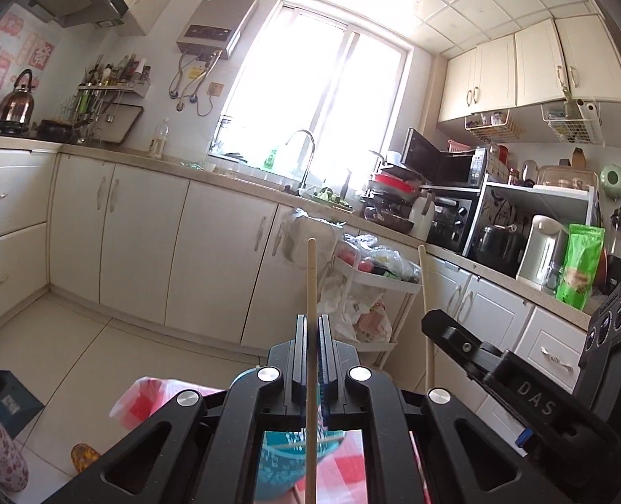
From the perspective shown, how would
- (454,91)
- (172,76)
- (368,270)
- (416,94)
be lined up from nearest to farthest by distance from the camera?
(368,270)
(172,76)
(454,91)
(416,94)

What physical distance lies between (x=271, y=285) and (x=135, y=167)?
76.9 centimetres

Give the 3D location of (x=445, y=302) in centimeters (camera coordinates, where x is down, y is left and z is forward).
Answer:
(20.9, -57.4, 98.0)

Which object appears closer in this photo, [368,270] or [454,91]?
[368,270]

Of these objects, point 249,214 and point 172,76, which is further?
point 172,76

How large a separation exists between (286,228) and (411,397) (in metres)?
0.955

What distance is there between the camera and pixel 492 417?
1.884ft

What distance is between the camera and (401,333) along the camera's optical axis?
1.192 m

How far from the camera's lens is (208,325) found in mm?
1075

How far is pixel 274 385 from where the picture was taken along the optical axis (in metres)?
0.074

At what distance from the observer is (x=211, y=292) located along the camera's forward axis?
1037 mm

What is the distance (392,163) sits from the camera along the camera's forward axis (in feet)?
4.653

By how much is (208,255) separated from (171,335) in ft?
1.482

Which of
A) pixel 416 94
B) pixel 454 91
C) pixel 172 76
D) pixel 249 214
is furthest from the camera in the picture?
pixel 416 94

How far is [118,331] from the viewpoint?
3.000ft

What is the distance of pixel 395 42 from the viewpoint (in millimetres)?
1476

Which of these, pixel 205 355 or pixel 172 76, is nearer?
pixel 205 355

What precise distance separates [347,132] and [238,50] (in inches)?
36.54

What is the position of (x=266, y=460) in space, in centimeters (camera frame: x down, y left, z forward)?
(19.1, 4.0, 17.8)

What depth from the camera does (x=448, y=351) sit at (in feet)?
0.420

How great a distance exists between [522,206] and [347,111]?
4.165 ft

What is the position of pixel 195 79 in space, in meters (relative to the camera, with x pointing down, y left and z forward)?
(-1.045, 0.688, 1.195)

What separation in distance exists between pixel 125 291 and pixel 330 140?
1.477 meters
